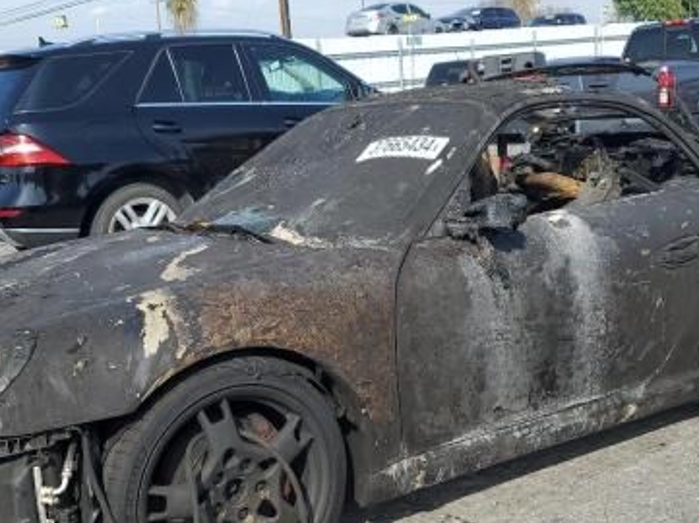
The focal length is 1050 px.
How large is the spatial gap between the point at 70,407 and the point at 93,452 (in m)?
0.15

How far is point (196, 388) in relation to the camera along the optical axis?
3.01 metres

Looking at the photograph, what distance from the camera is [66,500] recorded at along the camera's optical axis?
9.44ft

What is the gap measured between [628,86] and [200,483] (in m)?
9.71

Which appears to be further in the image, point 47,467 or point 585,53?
point 585,53

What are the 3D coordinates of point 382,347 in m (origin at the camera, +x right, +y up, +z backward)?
(0.11, -0.28, -3.38)

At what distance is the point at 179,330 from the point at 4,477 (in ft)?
2.06

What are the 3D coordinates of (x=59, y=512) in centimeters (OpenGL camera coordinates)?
(-80, -69, -285)

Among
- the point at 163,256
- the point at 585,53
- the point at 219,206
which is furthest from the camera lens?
the point at 585,53

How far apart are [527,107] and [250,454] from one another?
1.84 meters

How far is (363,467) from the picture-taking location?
11.2 feet

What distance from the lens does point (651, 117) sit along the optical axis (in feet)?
14.9

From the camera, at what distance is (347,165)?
13.7 ft

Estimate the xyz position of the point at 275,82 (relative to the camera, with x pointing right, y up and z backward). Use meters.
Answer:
(-0.60, 1.44, -8.49)

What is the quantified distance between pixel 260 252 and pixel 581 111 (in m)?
1.63

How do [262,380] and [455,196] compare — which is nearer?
[262,380]

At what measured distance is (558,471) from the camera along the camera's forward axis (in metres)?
4.19

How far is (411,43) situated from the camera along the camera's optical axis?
27.1 m

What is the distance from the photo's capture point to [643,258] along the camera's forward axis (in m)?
4.05

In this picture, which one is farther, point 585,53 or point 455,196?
point 585,53

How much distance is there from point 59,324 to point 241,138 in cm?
517

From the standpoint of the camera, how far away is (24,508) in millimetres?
2831

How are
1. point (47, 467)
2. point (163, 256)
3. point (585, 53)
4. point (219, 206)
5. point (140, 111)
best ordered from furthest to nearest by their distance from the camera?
1. point (585, 53)
2. point (140, 111)
3. point (219, 206)
4. point (163, 256)
5. point (47, 467)
